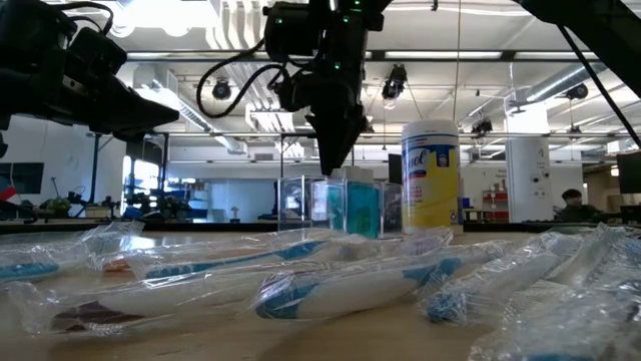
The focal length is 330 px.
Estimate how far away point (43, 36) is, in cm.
38.2
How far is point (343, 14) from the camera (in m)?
0.407
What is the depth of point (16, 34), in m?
0.371
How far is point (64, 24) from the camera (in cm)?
40.1
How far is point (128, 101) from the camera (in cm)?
37.9
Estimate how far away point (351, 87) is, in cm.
41.1
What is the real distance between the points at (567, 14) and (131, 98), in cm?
53.8
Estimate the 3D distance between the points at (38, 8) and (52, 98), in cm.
16.6
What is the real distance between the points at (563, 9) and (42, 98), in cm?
58.2
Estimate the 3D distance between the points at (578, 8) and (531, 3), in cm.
5.8
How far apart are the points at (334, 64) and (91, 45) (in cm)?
28.2
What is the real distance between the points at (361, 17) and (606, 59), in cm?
31.0
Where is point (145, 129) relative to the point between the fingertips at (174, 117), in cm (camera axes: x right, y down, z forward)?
-3.9, 1.3, 0.8
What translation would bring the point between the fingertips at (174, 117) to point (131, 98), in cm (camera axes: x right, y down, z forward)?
-4.1, -1.8, -1.9
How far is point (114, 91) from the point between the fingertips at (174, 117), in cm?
6.7
